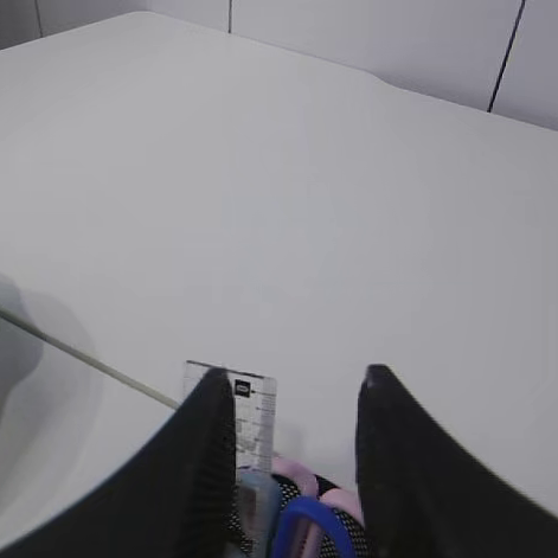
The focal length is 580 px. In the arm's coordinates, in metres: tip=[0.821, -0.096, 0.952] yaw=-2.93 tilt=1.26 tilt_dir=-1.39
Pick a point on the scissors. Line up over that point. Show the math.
Scissors: at (305, 526)
Going straight down, the gripper lands at: (265, 550)
Gap right in the image ≈ 0.012 m
Gap up in the image ≈ 0.005 m
Image right, in the arm's axes = (cos(yaw), sin(yaw)) = (cos(-2.93), sin(-2.93)) = (-0.978, -0.210)
Image up, in the arm's axes = (-sin(yaw), cos(yaw)) = (0.210, -0.978)
Move = gap right * image right + gap up * image up = 0.012 * (-0.978, -0.210) + 0.005 * (0.210, -0.978) = (-0.011, -0.007) m
New position = tip + move = (0.821, -0.096) + (-0.011, -0.007) = (0.810, -0.103) m
Length of the move = sqrt((-0.011)^2 + (-0.007)^2) = 0.013 m
Lined up already (within 0.02 m)? 0.013 < 0.02, so yes
